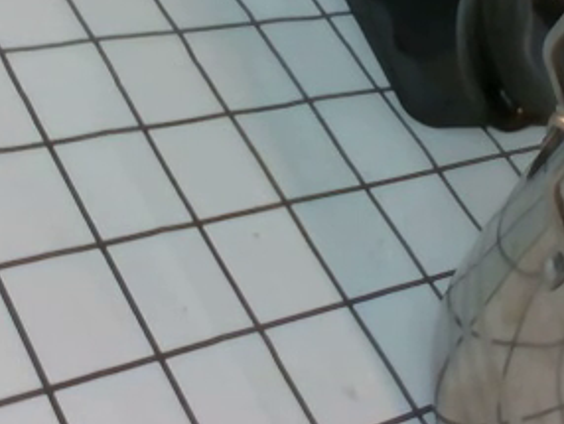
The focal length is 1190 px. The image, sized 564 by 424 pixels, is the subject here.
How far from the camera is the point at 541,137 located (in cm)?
56.3

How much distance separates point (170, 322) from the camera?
0.427 m

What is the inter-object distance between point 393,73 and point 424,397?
0.549ft

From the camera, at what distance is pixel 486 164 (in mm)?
539

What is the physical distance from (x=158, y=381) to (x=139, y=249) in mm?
56

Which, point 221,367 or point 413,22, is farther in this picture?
point 413,22

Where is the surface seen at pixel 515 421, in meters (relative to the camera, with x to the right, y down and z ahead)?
(0.073, 0.065, 0.376)

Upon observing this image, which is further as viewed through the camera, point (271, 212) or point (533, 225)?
point (271, 212)

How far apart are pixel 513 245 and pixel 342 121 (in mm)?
167

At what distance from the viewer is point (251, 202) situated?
1.562ft

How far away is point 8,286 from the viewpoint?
414 mm

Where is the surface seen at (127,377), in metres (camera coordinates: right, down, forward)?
(-0.052, 0.056, 0.407)

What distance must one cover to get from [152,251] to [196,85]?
0.310 feet

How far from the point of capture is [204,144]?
1.600 feet

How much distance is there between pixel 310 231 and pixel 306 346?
5.5 cm

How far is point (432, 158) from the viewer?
0.529 m

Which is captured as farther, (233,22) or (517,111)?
(233,22)

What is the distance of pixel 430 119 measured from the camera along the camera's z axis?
53.8 centimetres

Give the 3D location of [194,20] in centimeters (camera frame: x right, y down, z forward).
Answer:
(-3.9, -8.6, 53.4)

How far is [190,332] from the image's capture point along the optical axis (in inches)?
16.83
